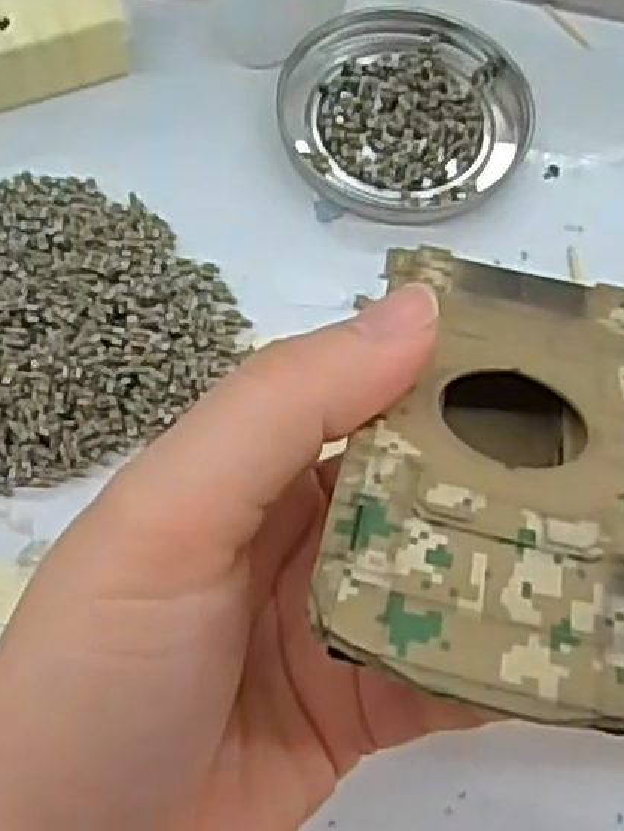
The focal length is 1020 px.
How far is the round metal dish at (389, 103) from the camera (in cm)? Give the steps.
Edges: (275, 116), (535, 116)
True span: about 8.3 cm
Span in pixels = 535 - 275 = 260 px
Distance = focal length * true span / span in pixels = 1020 * 8.3 / 260 = 32.6 cm
